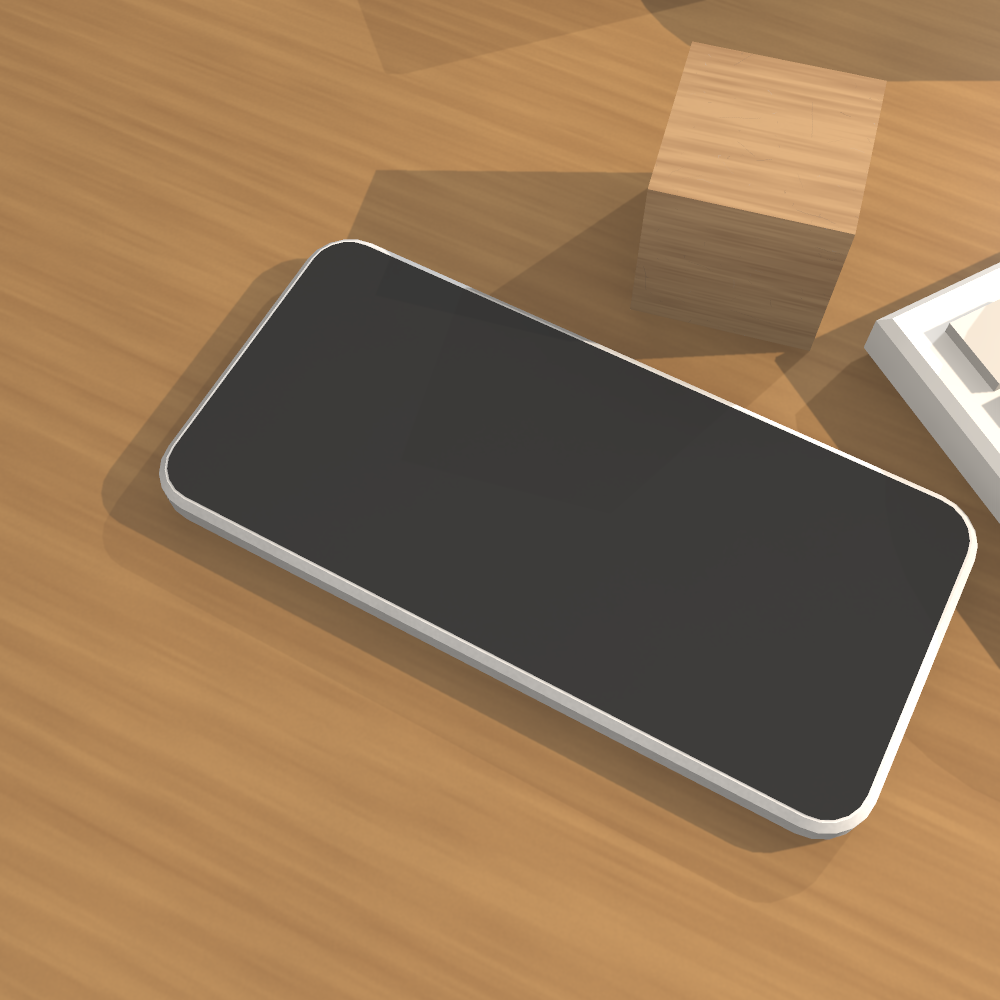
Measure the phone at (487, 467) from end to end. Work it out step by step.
Actual span ≈ 14.9 cm
Endpoints: (246, 343), (920, 691)
Span in pixels = sqrt((920 - 246)^2 + (691 - 343)^2) = 759 px
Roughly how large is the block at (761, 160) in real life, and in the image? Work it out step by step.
Actual span ≈ 5.5 cm
Endpoints: (726, 331), (782, 60)
Span in pixels = sqrt((782 - 726)^2 + (331 - 60)^2) = 277 px
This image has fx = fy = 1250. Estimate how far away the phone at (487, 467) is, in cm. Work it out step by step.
Depth = focal length * actual span / span in pixels = 1250 * 14.9 / 759 = 24.5 cm
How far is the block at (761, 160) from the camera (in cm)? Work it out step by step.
Depth = focal length * actual span / span in pixels = 1250 * 5.5 / 277 = 24.8 cm
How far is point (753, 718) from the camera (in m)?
0.223
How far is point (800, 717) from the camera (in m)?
0.223
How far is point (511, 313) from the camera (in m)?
0.262
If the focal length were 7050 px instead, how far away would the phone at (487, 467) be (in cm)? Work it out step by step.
Depth = focal length * actual span / span in pixels = 7050 * 14.9 / 759 = 138.4 cm
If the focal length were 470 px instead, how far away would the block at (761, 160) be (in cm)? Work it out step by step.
Depth = focal length * actual span / span in pixels = 470 * 5.5 / 277 = 9.3 cm
